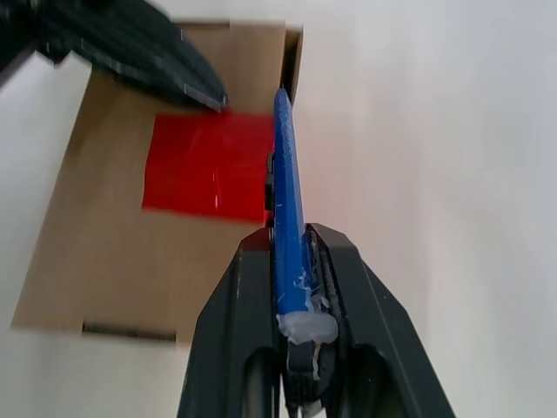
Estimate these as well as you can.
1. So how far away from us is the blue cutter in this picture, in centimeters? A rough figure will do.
8 centimetres
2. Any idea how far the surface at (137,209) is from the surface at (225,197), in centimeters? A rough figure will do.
3 centimetres
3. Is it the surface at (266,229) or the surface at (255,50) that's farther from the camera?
The surface at (255,50)
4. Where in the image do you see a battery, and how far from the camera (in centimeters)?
Not found
